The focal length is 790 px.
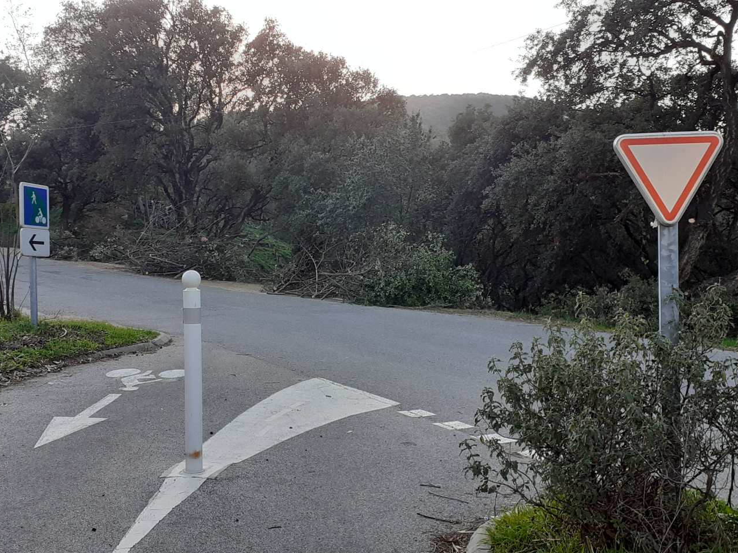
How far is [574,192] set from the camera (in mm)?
21292

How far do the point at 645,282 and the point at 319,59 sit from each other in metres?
19.1

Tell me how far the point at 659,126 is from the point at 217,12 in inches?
807

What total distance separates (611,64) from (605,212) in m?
4.56

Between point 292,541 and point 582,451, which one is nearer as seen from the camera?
point 582,451

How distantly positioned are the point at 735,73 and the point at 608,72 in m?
2.84

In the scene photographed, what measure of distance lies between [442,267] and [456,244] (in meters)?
6.35

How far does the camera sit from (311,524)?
4294mm

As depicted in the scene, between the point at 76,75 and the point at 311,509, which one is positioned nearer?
the point at 311,509

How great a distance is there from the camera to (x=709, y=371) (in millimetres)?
3261

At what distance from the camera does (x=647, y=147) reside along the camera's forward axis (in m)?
3.65

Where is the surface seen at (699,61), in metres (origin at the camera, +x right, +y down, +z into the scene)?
(7.98, -5.19, 19.21)

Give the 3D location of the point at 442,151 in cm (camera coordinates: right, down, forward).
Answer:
(269, -456, 2889)

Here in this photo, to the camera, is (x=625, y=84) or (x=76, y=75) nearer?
(x=625, y=84)

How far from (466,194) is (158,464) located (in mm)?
20977

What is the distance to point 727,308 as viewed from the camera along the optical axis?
3.30 metres

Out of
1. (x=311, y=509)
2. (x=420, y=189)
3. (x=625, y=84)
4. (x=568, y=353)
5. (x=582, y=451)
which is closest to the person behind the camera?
(x=582, y=451)

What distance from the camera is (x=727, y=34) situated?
18.4 m

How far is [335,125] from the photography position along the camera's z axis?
104 ft

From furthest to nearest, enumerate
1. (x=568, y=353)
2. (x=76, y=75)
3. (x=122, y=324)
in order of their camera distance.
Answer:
(x=76, y=75)
(x=122, y=324)
(x=568, y=353)

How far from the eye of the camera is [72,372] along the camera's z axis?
8.93 metres

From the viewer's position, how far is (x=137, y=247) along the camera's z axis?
1014 inches

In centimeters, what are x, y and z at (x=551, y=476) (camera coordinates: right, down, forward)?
(75, 82, 326)
